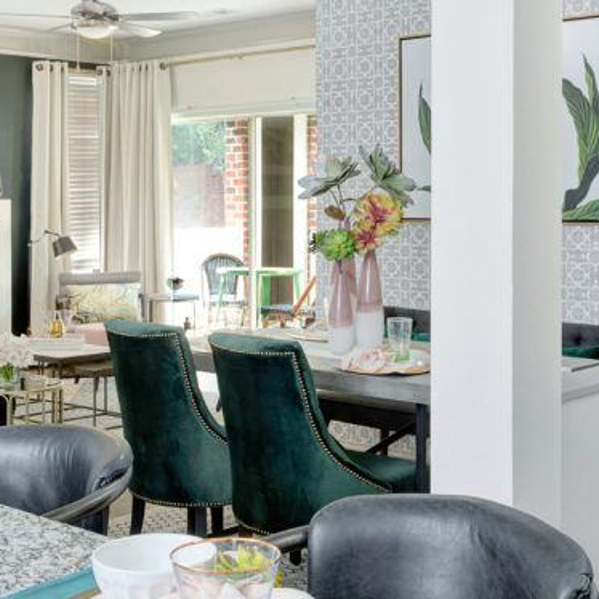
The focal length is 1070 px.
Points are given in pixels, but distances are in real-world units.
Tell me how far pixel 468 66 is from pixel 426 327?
271 cm

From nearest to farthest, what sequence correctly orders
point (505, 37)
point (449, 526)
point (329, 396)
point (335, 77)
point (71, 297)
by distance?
point (449, 526), point (505, 37), point (329, 396), point (335, 77), point (71, 297)

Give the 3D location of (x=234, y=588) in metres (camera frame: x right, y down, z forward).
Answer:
(-0.05, 0.22, 0.83)

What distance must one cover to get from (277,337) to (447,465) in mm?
1581

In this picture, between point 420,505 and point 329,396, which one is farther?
point 329,396

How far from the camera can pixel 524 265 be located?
219cm

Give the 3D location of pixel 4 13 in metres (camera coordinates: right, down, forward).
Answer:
(-1.97, -1.90, 6.98)

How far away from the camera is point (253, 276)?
8213mm

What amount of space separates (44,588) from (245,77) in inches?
278

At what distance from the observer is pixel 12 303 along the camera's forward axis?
321 inches

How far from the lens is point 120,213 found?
8.62 metres

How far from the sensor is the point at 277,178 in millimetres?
8041

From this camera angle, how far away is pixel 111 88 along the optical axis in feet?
28.4

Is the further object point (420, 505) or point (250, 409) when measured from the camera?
point (250, 409)

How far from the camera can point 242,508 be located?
3197 mm

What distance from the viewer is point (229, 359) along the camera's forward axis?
9.99 feet

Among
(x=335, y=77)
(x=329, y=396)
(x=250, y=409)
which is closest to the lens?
(x=250, y=409)

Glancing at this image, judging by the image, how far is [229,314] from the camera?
8.36m

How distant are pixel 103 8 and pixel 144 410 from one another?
2.90 metres

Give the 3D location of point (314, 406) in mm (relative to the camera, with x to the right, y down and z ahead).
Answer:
(41, 290, 2957)

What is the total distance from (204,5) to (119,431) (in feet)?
9.79

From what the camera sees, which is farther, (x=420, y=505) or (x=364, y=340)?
(x=364, y=340)

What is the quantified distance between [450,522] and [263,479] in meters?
1.71
